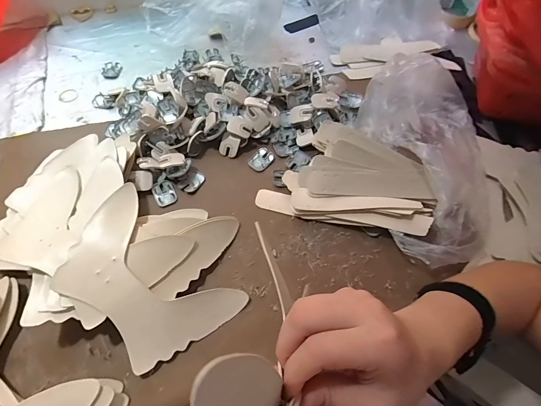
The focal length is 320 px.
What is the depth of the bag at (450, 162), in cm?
46.0
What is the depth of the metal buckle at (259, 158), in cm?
51.1
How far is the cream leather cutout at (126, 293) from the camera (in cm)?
38.2
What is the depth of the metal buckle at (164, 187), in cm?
48.2
